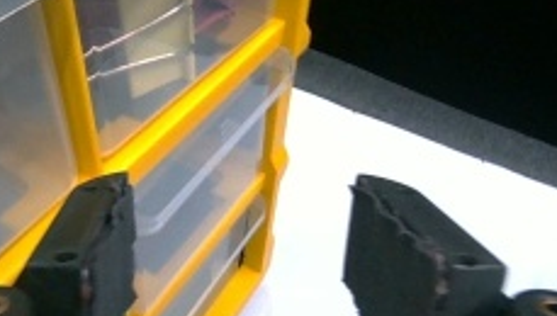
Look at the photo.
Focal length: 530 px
How far away from the viewer does point x=83, y=266 sit? Reply in plain English. The z-distance from the camera to point x=83, y=266 is 0.07 m.
If I'm looking through this camera, how far away is point x=509, y=100? Reply in plain English. By my estimate, point x=509, y=100 is 1.35 m from the camera.
Depth of point x=366, y=25 from the viewer? Reply in plain English. The distance from the camera to point x=366, y=25 is 1.38 m.
Am I right that point x=448, y=139 is closer to the camera than point x=239, y=246, or not? nope
